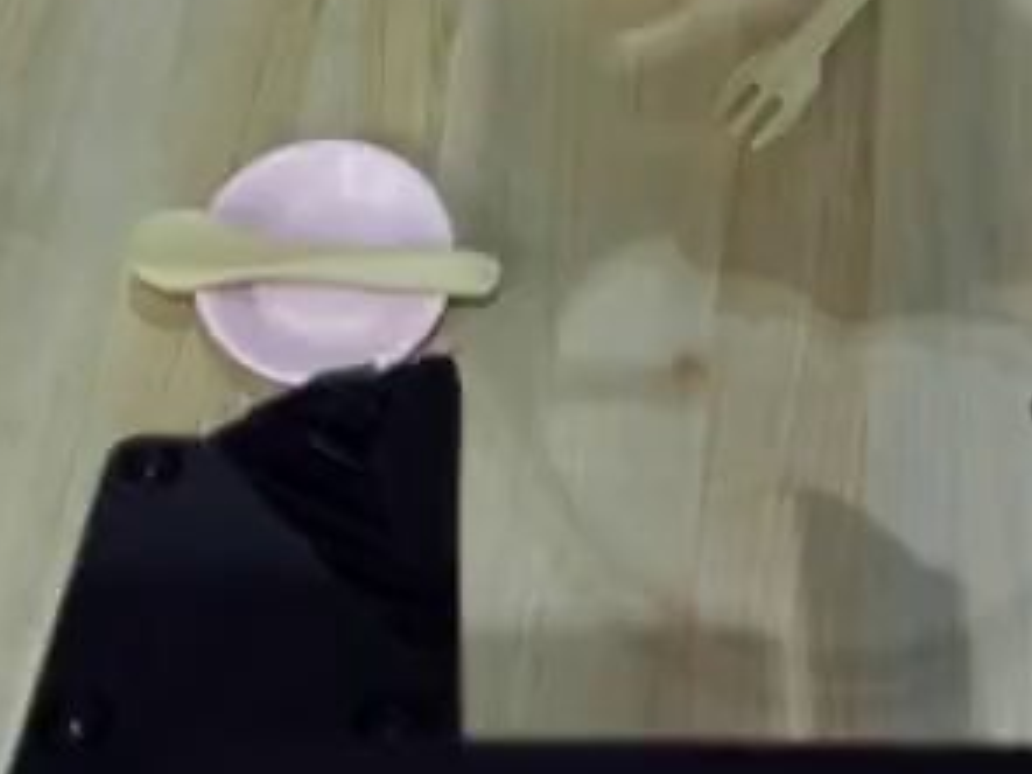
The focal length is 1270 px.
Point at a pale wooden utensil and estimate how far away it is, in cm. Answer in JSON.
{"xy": [316, 267], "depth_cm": 37.8}
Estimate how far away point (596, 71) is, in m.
0.414
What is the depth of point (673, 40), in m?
0.417
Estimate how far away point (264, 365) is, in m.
0.374
